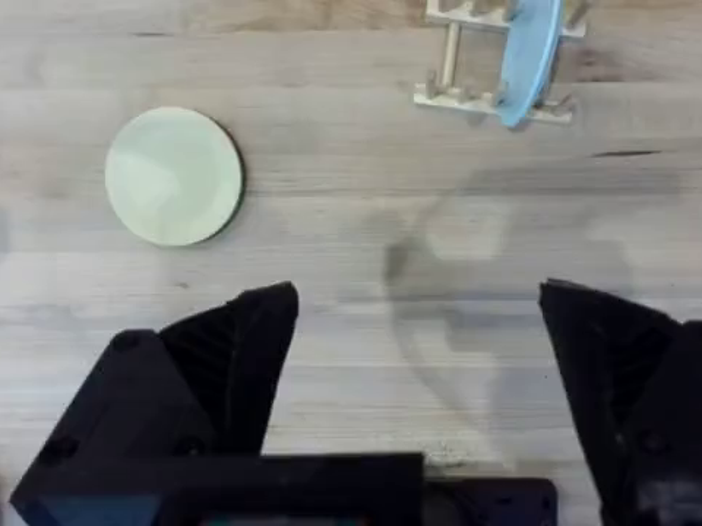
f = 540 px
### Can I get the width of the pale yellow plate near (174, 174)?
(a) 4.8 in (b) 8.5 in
a

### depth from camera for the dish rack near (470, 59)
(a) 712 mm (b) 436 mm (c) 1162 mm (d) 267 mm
b

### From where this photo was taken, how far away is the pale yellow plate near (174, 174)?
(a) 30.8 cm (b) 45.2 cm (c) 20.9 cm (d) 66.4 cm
b

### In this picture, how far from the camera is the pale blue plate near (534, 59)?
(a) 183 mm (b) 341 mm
b

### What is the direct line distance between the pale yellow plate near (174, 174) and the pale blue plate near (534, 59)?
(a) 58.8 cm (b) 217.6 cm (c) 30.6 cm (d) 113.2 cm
c

